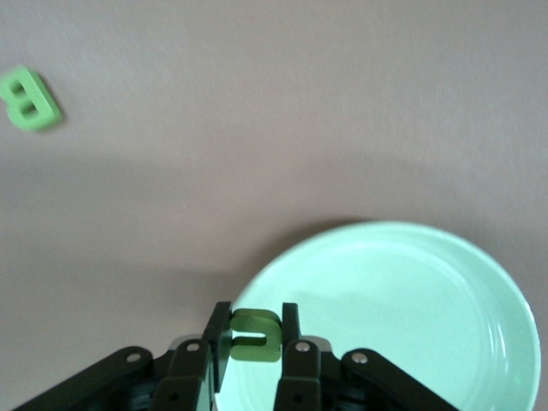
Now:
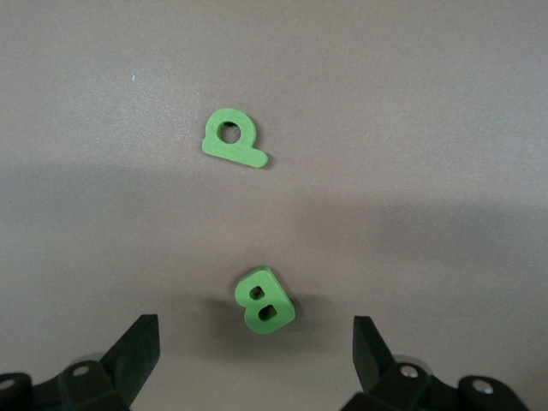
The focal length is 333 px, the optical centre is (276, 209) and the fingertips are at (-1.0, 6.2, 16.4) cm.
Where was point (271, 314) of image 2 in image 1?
[34, 114]
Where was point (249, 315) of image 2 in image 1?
[11, 110]
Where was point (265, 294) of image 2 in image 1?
[27, 94]
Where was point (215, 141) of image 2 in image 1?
out of view
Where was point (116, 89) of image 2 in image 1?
out of view
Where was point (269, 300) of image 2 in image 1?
[30, 98]
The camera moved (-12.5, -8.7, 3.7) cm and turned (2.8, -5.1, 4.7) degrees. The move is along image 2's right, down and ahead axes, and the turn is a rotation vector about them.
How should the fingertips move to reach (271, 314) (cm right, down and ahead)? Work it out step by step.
Same point in image 1: (34, 114)
Lens distortion: small
Without the rotation = (34, 114) rotated by (-2.8, 5.1, -4.7) degrees = (73, 154)
Disparity in x = 73 - 271 = -198 px
Pixels from centre = 73 - 276 = -203 px
Depth = (focal length · move right - pixels from centre · move ahead) / disparity = (333 · (-12.5) - (-203) · 3.7) / (-198) = (-4162.5 - (-751.1)) / (-198) = -3411.4 / (-198) = 17.2 cm
Right of the camera = (x - centre x) · depth / focal length = (271 - 276) · 17.2 / 333 = -0.3 cm
Down from the camera = (y - centre y) · depth / focal length = (314 - 209) · 17.2 / 333 = 5.4 cm
Offset = (right, down, depth) - fingertips = (-0.3, 5.4, 17.2) - (-1.0, 6.2, 16.4) = (0.7, -0.8, 0.8) cm
Between the fingers? maybe
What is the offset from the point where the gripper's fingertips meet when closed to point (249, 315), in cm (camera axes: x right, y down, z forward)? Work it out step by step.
Same point in image 1: (11, 110)
Lens distortion: small
Without the rotation = (11, 110) rotated by (-2.8, 5.1, -4.7) degrees = (53, 152)
Disparity in x = 53 - 249 = -196 px
Pixels from centre = 53 - 276 = -223 px
Depth = (focal length · move right - pixels from centre · move ahead) / disparity = (333 · (-12.5) - (-223) · 3.7) / (-196) = (-4162.5 - (-825.1)) / (-196) = -3337.4 / (-196) = 17.0 cm
Right of the camera = (x - centre x) · depth / focal length = (249 - 276) · 17.0 / 333 = -1.4 cm
Down from the camera = (y - centre y) · depth / focal length = (315 - 209) · 17.0 / 333 = 5.4 cm
Offset = (right, down, depth) - fingertips = (-1.4, 5.4, 17.0) - (-1.0, 6.2, 16.4) = (-0.4, -0.8, 0.6) cm
Between the fingers? maybe
